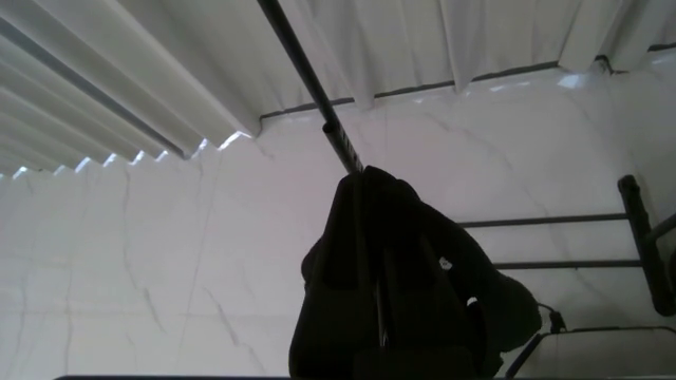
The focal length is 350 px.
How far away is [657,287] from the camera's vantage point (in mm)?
929

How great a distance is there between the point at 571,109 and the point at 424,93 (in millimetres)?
542

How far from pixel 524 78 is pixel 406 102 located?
463 mm

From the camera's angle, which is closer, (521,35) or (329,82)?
(521,35)

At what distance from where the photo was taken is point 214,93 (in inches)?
54.20

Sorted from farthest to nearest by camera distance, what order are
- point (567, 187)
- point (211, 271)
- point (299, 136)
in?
point (299, 136) > point (211, 271) > point (567, 187)

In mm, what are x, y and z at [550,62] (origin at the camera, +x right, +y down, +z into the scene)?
(824, -499, 1305)

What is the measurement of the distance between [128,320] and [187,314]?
11.44 inches

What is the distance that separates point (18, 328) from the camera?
5.186 ft

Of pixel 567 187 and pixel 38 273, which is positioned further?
pixel 38 273

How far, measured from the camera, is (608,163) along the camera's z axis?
1.121m

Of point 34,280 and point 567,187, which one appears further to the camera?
point 34,280

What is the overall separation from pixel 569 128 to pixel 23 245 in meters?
2.611

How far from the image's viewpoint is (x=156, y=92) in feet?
4.396

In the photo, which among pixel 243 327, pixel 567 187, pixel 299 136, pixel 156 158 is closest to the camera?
pixel 567 187

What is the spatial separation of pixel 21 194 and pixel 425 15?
2382 mm

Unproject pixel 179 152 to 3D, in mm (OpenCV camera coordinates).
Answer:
(-778, -199, 1700)

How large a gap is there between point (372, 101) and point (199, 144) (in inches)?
34.57

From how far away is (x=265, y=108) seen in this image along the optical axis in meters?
1.621

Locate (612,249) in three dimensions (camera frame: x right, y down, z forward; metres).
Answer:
(0.822, 0.170, 1.014)

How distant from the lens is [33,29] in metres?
1.082

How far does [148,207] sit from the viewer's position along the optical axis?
165.0cm

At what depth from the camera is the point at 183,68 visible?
123.4 cm
